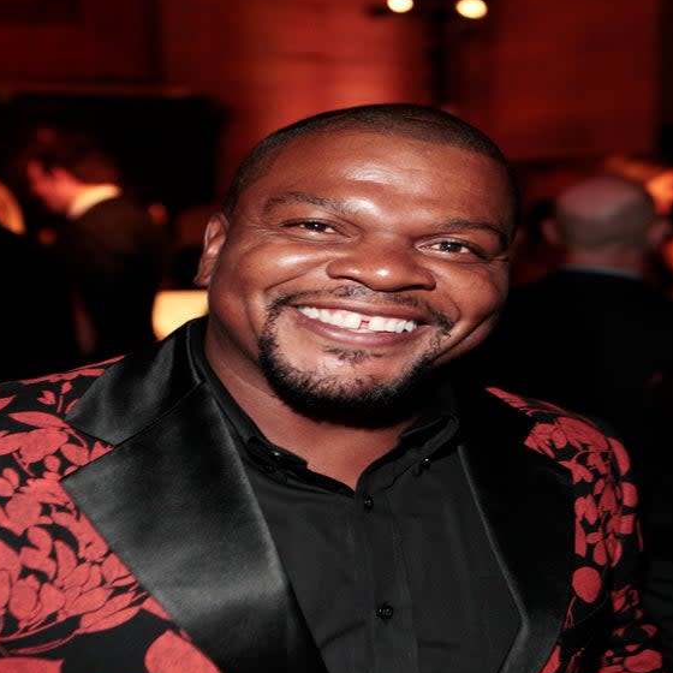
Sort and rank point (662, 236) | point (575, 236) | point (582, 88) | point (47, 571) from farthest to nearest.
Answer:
point (582, 88) > point (662, 236) > point (575, 236) > point (47, 571)

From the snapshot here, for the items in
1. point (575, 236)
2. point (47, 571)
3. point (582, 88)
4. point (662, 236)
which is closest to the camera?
point (47, 571)

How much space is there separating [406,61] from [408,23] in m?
0.28

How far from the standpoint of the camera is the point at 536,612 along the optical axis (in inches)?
58.5

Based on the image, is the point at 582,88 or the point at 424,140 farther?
the point at 582,88

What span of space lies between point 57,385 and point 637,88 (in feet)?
22.6

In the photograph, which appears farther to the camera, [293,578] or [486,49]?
[486,49]

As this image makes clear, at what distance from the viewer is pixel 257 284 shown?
1.43 metres

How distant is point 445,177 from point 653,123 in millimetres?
6607

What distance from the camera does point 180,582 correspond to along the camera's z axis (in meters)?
1.35

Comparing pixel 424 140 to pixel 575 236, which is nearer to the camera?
pixel 424 140

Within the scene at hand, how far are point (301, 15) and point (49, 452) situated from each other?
27.6 feet

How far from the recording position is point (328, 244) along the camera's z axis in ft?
4.67

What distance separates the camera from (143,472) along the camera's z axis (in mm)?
1423

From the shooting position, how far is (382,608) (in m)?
1.40

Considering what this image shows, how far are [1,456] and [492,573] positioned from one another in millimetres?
556

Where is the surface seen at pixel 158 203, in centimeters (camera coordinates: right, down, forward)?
(-113, -84, 848)

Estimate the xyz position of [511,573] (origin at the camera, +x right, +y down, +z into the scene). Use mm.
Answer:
(196, 265, 1507)

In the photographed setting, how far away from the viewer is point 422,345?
56.4 inches

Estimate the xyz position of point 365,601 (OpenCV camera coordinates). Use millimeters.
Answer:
(31, 277, 1412)

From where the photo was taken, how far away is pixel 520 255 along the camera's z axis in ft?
20.5

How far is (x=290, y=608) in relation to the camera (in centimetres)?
136

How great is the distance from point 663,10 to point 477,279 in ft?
21.8
